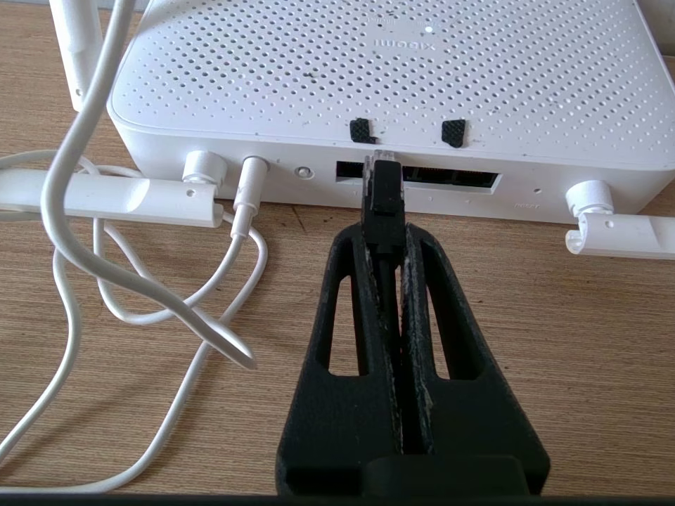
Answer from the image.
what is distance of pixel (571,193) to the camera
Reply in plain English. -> The distance from the camera to pixel (571,193) is 15.9 cm.
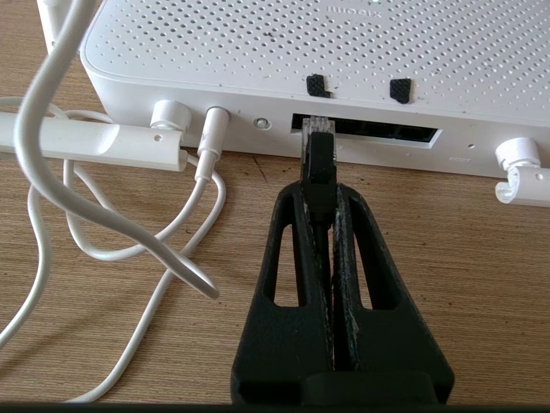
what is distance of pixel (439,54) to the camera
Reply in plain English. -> The distance from the camera to pixel (439,54) is 14.8 cm.
